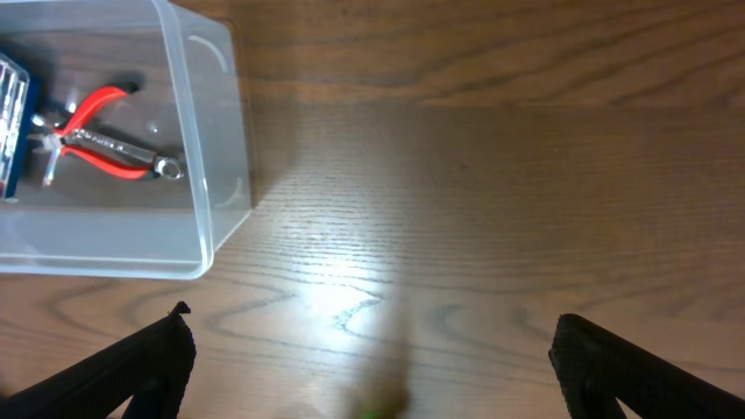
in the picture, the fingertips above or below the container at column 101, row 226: below
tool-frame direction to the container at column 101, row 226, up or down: down
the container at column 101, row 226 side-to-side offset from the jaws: left: 25.5 cm
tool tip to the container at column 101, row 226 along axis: 24.2 cm
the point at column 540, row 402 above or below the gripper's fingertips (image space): below
